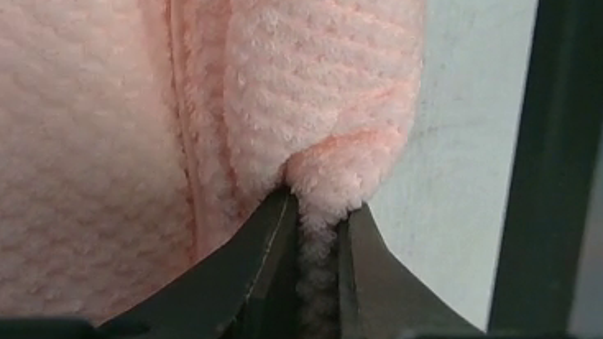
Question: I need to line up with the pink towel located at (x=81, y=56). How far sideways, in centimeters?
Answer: 4.3 to the left

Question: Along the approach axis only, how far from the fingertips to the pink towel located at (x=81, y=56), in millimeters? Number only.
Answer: 5

